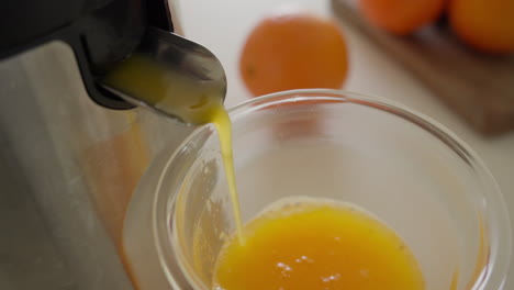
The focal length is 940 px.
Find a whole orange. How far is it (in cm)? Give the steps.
Position in the image: (293, 54)
Opposite edges: (239, 60), (345, 47)
Size in the image = √((345 - 239)² + (60 - 47)²) = 107 px
Actual size ≈ 7.6 cm
Distance from the camera = focal length · actual size / size in the image = 940 · 7.6 / 107 = 66.8 cm
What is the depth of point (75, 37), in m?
0.419
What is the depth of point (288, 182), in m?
0.588
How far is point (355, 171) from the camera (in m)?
0.569
